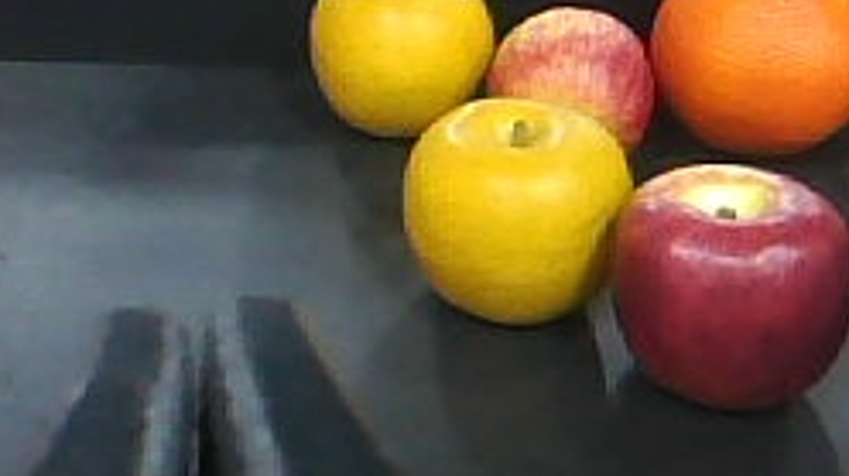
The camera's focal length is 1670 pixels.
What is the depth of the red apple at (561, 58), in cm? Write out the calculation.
Physical span ≈ 6.4 cm
Edges: (508, 37), (651, 94)
Span in pixels = √((651 - 508)² + (94 - 37)²) = 154 px
Depth = focal length × physical span / span in pixels = 1670 × 6.4 / 154 = 69.4 cm
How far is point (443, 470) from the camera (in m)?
0.550
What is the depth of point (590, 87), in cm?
70.2
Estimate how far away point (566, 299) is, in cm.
60.8
